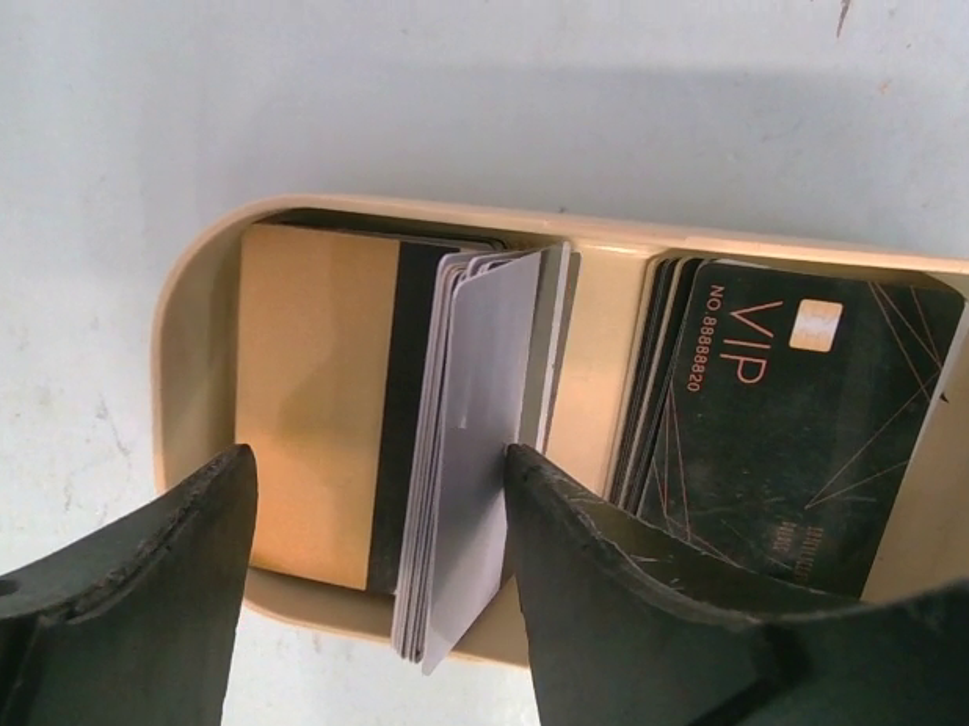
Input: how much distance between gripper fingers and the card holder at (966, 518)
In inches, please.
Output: approximately 5.4 in
